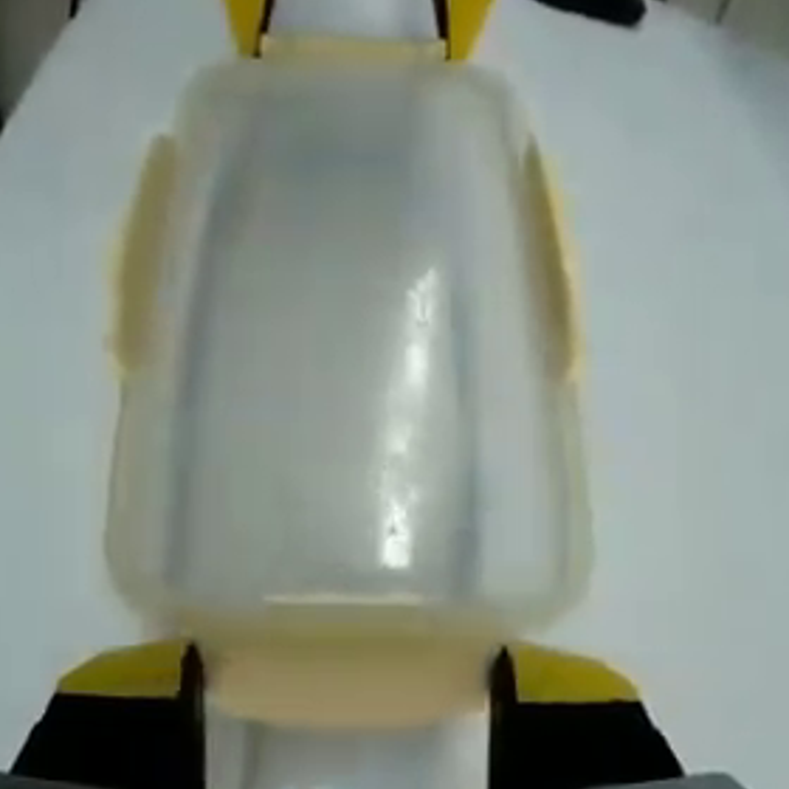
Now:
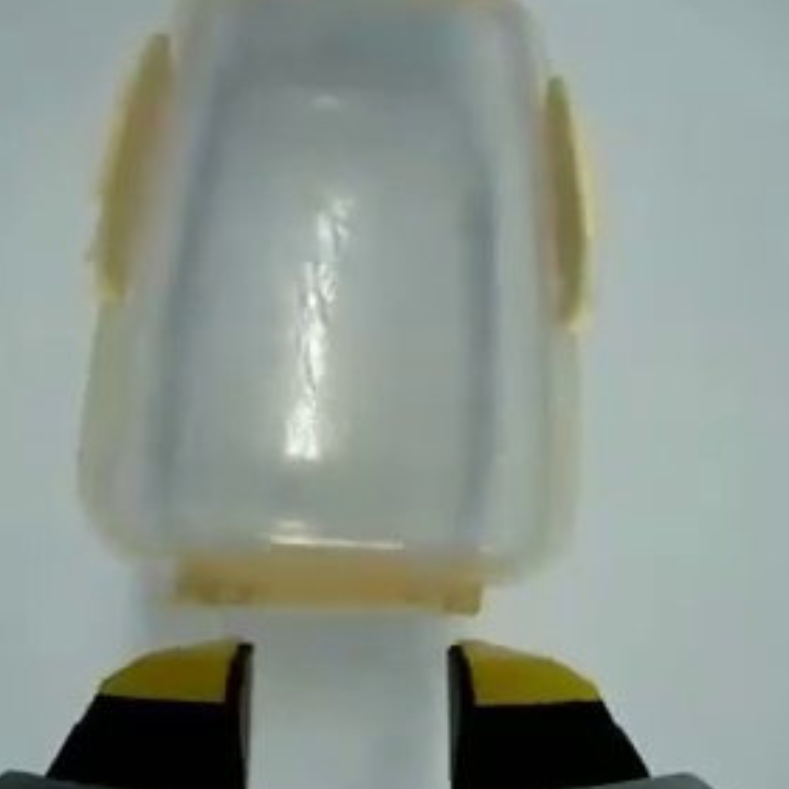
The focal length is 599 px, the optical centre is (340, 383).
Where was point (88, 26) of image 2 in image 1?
[67, 601]
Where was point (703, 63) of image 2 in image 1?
out of view
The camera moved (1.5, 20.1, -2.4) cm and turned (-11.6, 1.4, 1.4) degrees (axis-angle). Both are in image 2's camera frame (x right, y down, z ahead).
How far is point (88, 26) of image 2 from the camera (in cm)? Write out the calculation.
Match in image 1: (67, 601)
Lens distortion: too large to triangulate
Depth ≈ 21.7 cm
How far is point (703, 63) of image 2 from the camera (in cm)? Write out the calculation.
Match in image 1: out of view, so can't triangulate
Depth ≈ 24.3 cm
